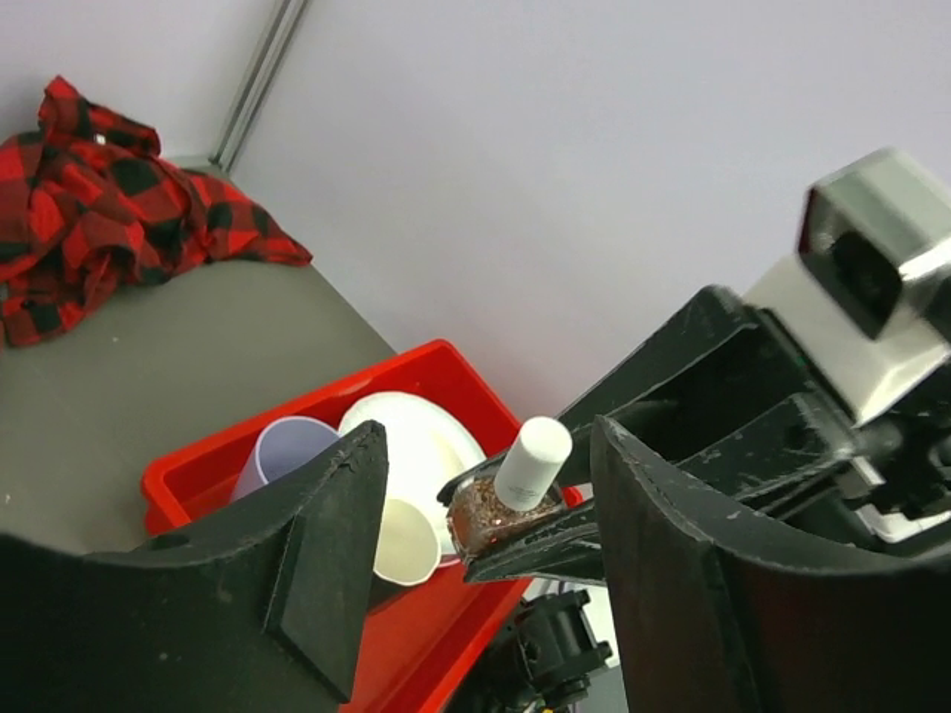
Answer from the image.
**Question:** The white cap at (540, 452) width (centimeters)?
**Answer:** Roughly 1.6 centimeters

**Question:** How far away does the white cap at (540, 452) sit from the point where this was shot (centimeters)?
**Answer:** Roughly 16.4 centimeters

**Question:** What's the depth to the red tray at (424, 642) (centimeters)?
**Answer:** Roughly 56.6 centimeters

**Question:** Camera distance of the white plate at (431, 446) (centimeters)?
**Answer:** Roughly 71.0 centimeters

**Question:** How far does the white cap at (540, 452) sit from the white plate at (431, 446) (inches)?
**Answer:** Roughly 22.0 inches

